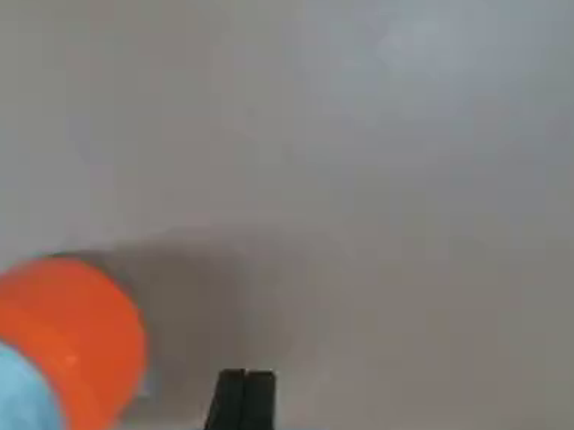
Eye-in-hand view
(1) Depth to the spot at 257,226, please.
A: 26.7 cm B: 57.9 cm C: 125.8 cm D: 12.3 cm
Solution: B
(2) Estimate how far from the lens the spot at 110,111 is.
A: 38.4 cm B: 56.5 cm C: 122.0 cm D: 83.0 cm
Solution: B
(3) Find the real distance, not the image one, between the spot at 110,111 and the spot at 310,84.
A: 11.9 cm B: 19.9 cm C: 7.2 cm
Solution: B
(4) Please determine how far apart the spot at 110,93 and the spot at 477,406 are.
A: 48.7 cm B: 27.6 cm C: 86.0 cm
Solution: A
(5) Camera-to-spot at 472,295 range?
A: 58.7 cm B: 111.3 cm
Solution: A
